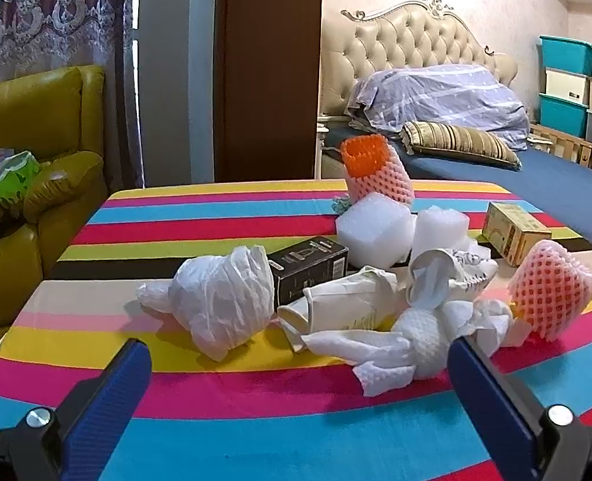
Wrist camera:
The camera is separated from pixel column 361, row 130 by 1.95 m.
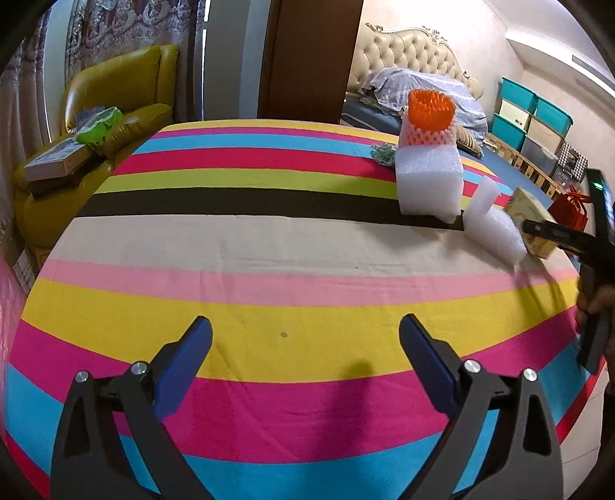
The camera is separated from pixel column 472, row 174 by 0.40 m.
